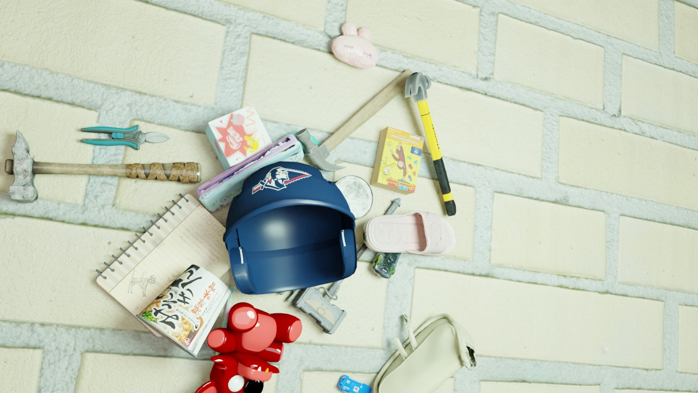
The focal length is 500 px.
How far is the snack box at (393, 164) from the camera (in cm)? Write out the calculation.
Endpoints: (403, 131), (392, 190)
Real span ≈ 13.2 cm
Span in the image = √((403 - 392)² + (190 - 131)²) = 60 px
Distance = focal length · real span / span in the image = 500 · 13.2 / 60 = 110.0 cm
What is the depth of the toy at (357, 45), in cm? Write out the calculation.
Endpoints: (330, 48), (376, 48)
Real span ≈ 10.1 cm
Span in the image = 376 - 330 = 46 px
Distance = focal length · real span / span in the image = 500 · 10.1 / 46 = 109.8 cm
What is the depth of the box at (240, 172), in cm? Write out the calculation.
Endpoints: (201, 202), (300, 143)
Real span ≈ 22.0 cm
Span in the image = √((300 - 201)² + (202 - 143)²) = 115 px
Distance = focal length · real span / span in the image = 500 · 22.0 / 115 = 95.7 cm
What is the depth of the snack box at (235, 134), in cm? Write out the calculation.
Endpoints: (213, 148), (262, 123)
Real span ≈ 10.7 cm
Span in the image = √((262 - 213)² + (148 - 123)²) = 55 px
Distance = focal length · real span / span in the image = 500 · 10.7 / 55 = 97.3 cm
